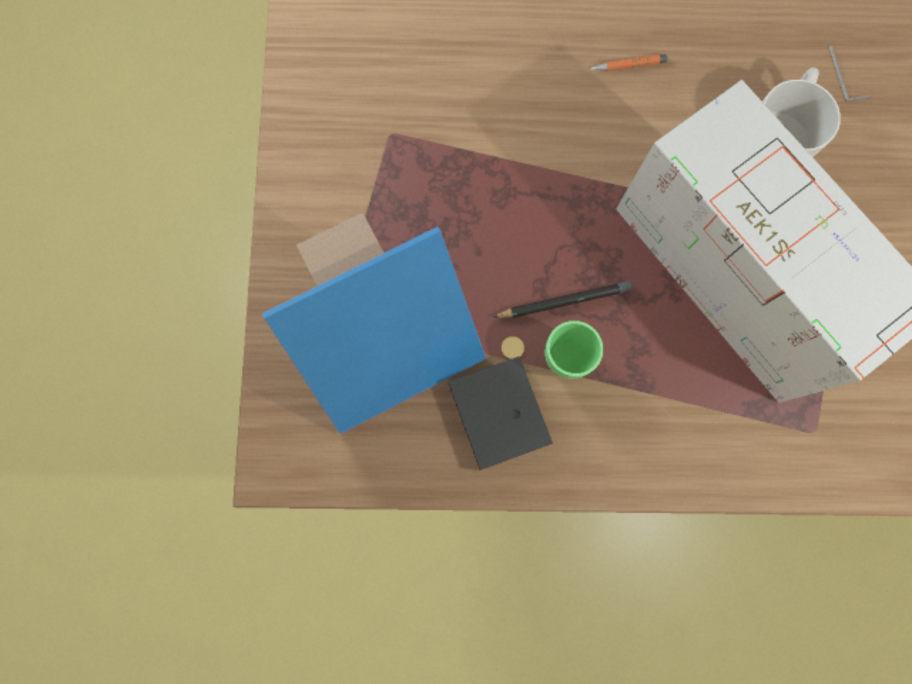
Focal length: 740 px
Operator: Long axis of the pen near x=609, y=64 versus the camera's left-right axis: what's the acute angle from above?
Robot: 9 degrees
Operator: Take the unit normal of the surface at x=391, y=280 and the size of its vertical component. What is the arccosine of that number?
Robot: 56 degrees
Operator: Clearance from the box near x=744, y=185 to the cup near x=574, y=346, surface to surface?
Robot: 0.117 m
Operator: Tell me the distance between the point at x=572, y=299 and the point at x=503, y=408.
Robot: 0.134 m
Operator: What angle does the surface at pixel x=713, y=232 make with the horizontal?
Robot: 90 degrees
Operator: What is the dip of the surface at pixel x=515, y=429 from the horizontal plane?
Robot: 0 degrees
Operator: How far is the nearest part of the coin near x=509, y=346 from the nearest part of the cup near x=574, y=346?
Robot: 0.024 m
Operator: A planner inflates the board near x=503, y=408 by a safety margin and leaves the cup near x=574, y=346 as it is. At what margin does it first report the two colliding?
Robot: 0.023 m
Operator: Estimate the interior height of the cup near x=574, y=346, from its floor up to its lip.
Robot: 0.050 m
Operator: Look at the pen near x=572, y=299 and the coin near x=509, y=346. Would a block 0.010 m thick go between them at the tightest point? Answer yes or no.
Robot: yes
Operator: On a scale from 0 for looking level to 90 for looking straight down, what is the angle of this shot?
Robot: 79 degrees
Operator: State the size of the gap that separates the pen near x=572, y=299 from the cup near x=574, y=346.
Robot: 0.031 m
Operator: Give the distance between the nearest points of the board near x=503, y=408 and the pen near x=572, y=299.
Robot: 0.042 m
